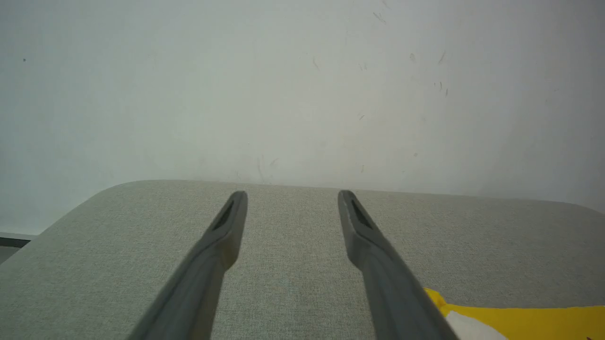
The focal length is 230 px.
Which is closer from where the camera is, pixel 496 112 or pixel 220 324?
pixel 220 324

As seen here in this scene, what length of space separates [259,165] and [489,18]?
600 mm

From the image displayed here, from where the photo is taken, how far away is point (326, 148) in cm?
57.9

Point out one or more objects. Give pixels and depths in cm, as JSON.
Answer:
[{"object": "garment", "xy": [520, 316], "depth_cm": 22.3}]

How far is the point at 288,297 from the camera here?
0.230 metres

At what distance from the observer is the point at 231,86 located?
1.701 feet

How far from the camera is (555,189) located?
24.06 inches

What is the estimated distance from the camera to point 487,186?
61.3cm

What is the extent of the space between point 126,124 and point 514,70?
92.1 cm

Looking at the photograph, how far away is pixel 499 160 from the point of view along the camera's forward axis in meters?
0.580

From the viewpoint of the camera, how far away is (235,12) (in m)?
0.457

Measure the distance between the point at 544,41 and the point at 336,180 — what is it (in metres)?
0.553

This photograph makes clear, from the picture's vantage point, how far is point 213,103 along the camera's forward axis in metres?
0.536

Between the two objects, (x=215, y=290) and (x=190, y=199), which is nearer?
(x=215, y=290)

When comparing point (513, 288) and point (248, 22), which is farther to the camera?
point (248, 22)

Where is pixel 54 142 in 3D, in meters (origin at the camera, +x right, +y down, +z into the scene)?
(-0.663, -0.104, 0.584)

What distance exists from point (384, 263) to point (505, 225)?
1.477ft

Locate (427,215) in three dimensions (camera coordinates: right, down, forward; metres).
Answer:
(0.214, 0.059, 0.387)
